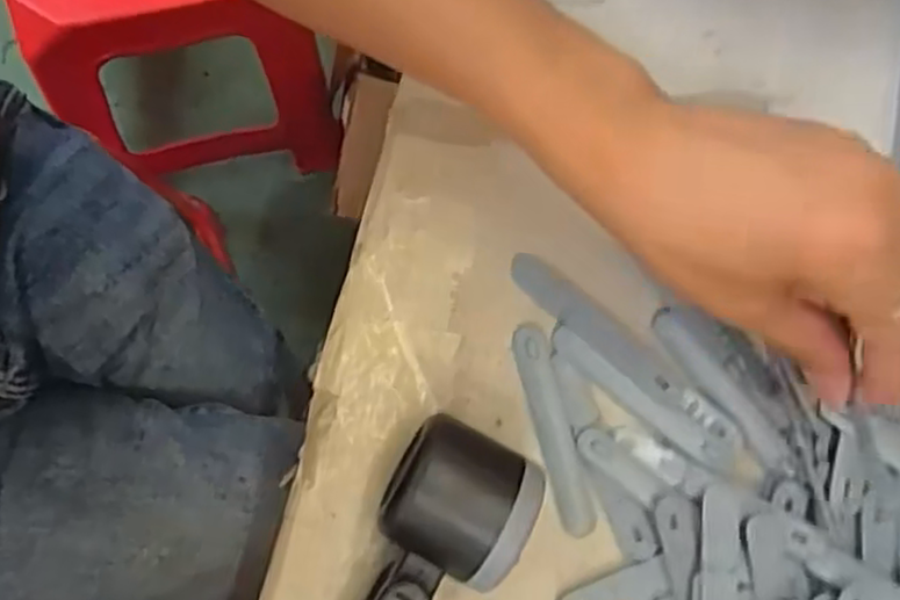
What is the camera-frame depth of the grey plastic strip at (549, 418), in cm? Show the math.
Opposite edges: (524, 325), (583, 538)
Physical size across the view ~ 10.3 cm
Apparent size = sqrt((583 - 524)**2 + (538 - 325)**2) = 221 px
Focal length ~ 810 px
Depth = focal length * physical size / apparent size = 810 * 10.3 / 221 = 37.8 cm
